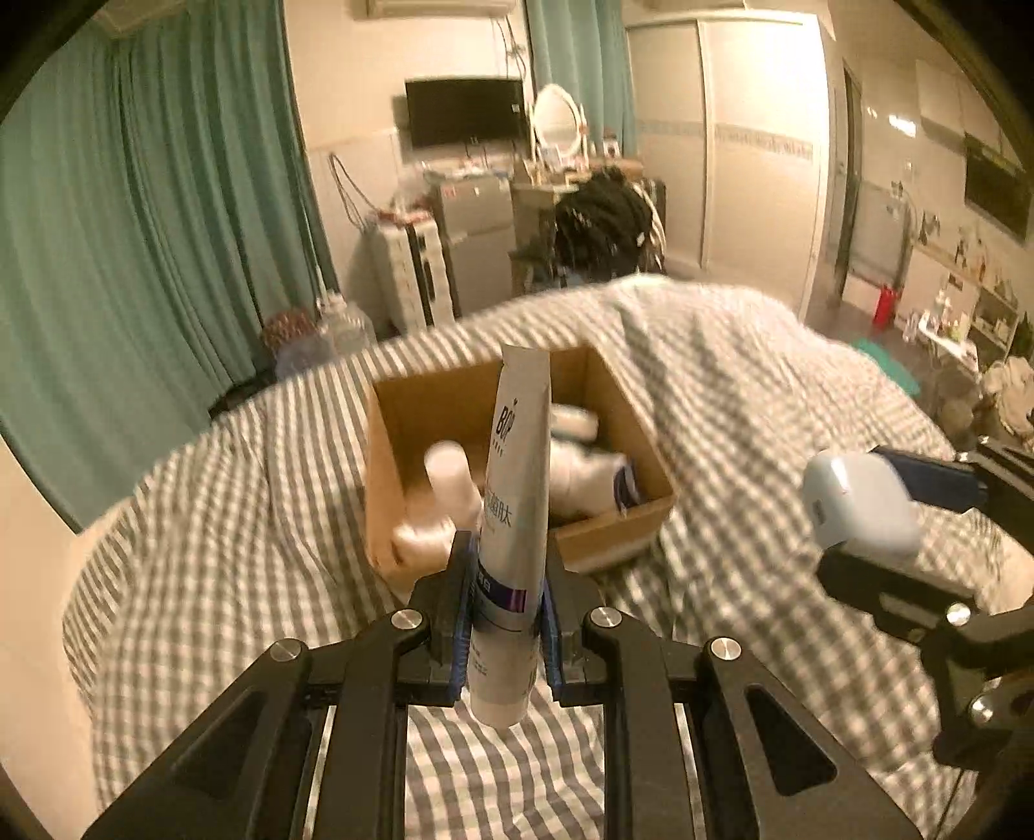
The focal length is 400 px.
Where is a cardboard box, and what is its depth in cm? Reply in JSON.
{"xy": [414, 412], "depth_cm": 38.5}
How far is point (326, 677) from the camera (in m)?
0.06
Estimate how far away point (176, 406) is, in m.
1.24
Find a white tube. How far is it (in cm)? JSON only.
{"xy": [511, 564], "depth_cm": 8.6}
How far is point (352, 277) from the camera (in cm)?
197.9
